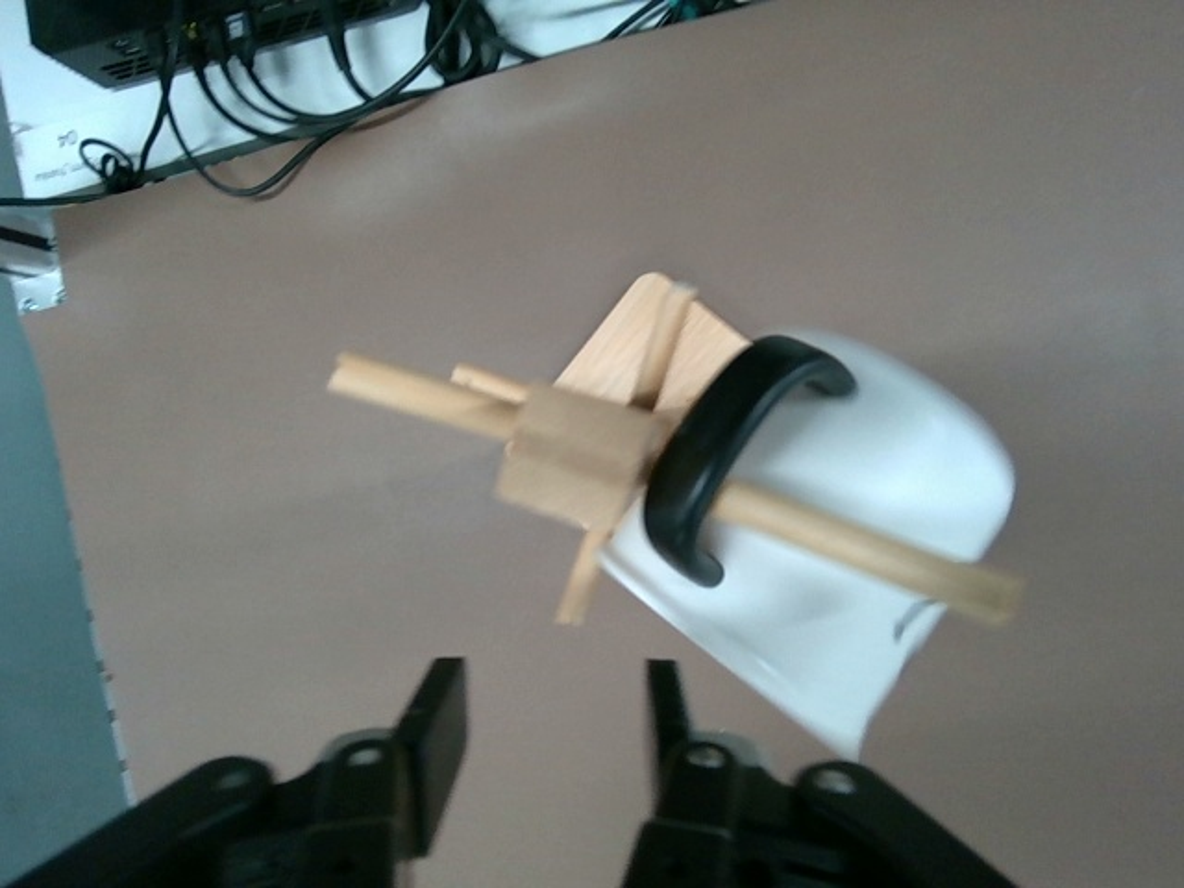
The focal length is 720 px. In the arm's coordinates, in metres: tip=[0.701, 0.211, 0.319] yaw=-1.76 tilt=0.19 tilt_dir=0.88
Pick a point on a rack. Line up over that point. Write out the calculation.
Rack: at (576, 454)
Spot straight below the gripper: (663, 545)
Error right in the picture ≈ 0.012 m (measured in the arm's xy plane; from this camera angle, the point appears left of the landing spot)
Error up in the picture ≈ 0.061 m
Picture right, in the arm's axes = (cos(yaw), sin(yaw)) = (cos(-1.76), sin(-1.76)) = (-0.188, -0.982)
Picture up, in the arm's axes = (-sin(yaw), cos(yaw)) = (0.982, -0.188)
Move = error right * picture right + error up * picture up = 0.012 * (-0.188, -0.982) + 0.061 * (0.982, -0.188) = (0.058, -0.023) m
Goal = tip + move = (0.701, 0.211) + (0.058, -0.023) = (0.759, 0.188) m
Length of the move = sqrt(0.058^2 + (-0.023)^2) = 0.062 m
Lined up before moving (within 0.02 m)? 0.062 >= 0.02, so no
